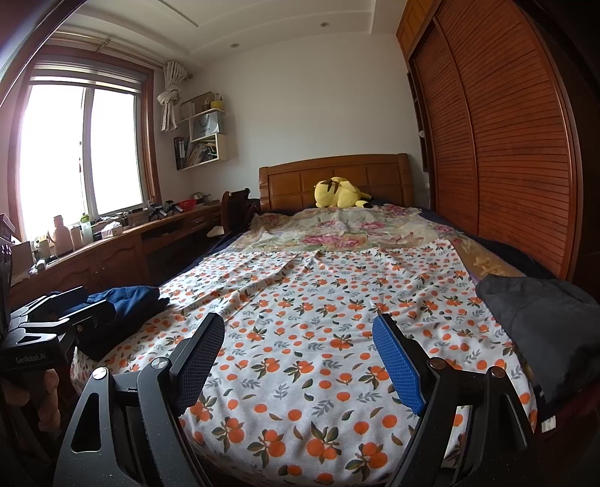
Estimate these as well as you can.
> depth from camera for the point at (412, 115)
I'd say 67.7 in.
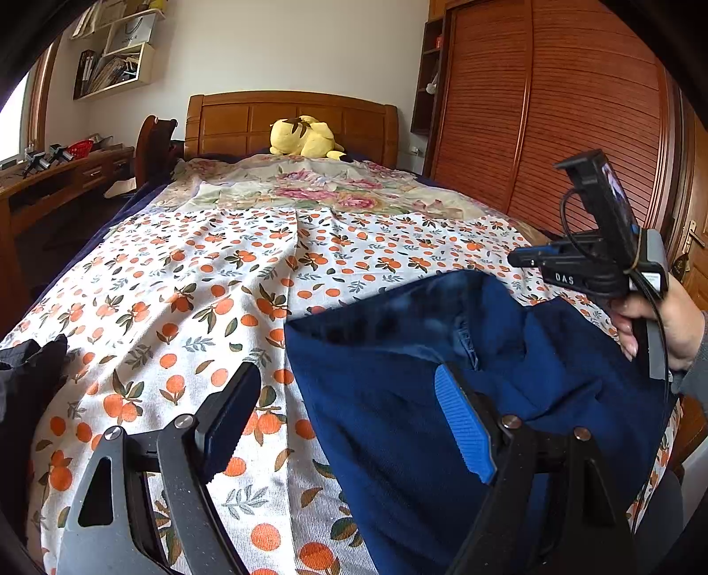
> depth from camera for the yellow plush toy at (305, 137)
I'd say 52.9 in.
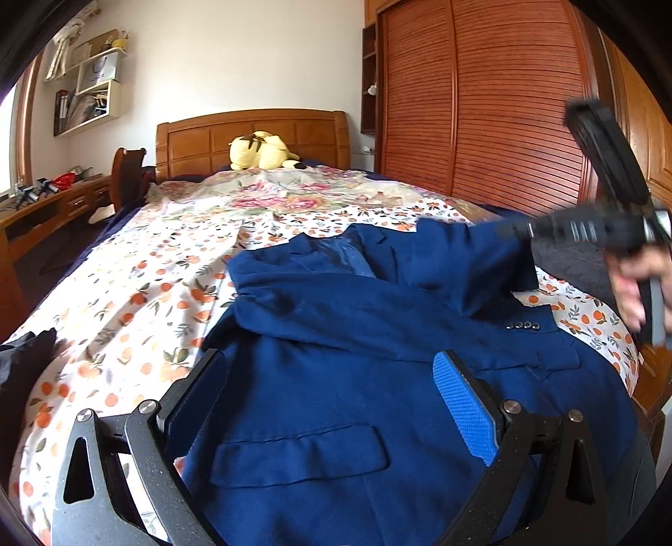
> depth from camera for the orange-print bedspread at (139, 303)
I'd say 13.0 in.
